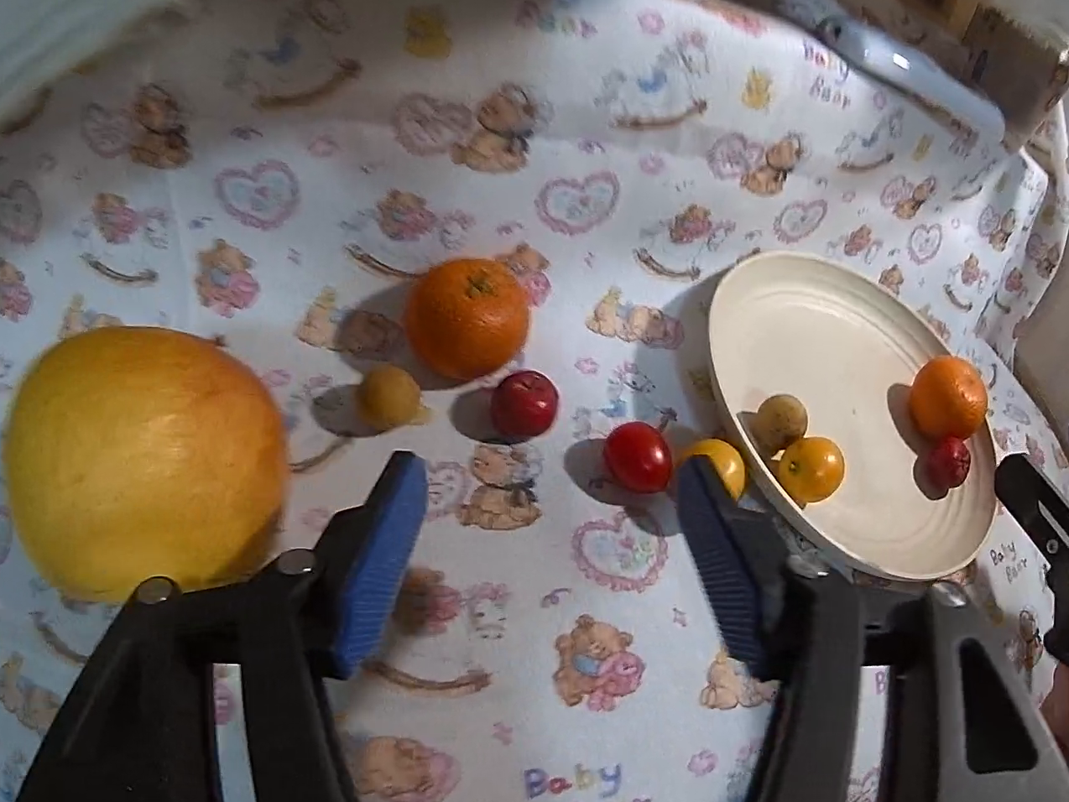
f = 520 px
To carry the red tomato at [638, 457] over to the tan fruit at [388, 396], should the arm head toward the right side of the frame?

No

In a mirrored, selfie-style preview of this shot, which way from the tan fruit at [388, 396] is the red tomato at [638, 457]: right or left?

Left

